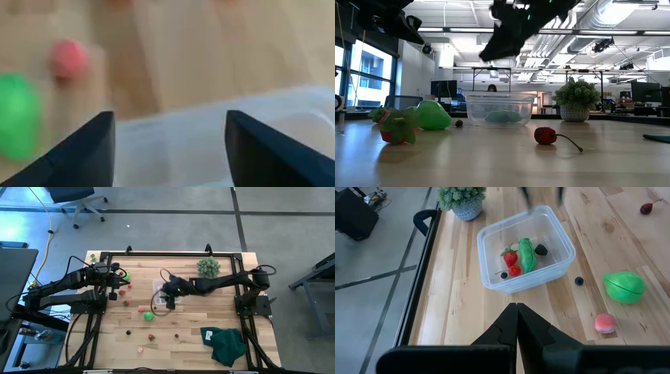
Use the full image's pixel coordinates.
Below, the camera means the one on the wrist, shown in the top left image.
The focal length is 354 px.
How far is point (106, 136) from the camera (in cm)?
8.7
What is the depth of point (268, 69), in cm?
30.4
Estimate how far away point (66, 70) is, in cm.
27.8
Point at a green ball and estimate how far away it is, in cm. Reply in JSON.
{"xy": [2, 114], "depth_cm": 22.8}
